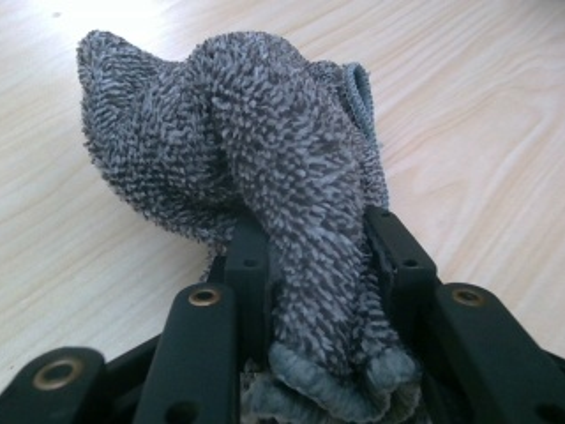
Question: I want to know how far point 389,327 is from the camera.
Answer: 78 millimetres

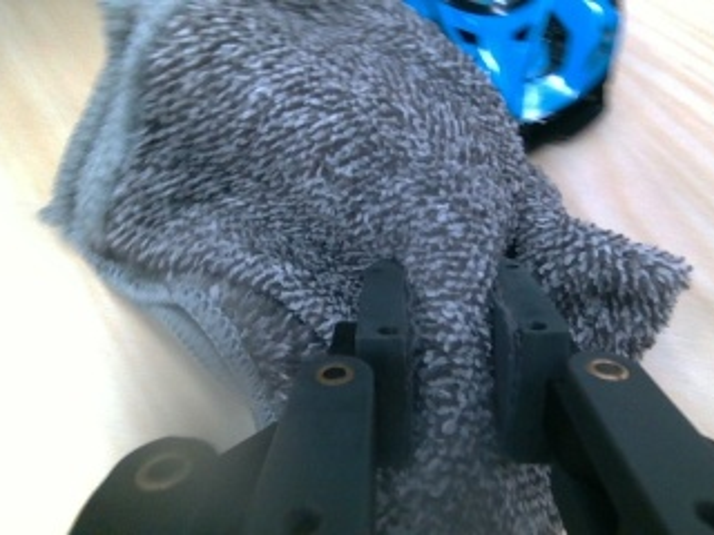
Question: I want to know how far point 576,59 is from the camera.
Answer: 118 millimetres

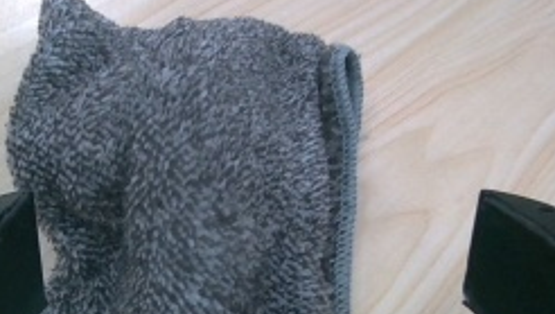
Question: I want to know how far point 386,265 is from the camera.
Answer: 171 millimetres

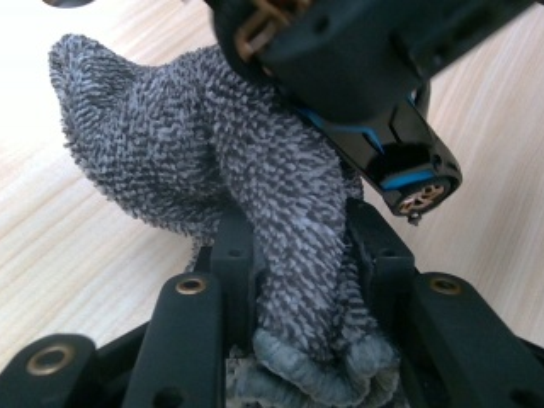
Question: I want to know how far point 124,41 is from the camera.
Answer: 265 millimetres

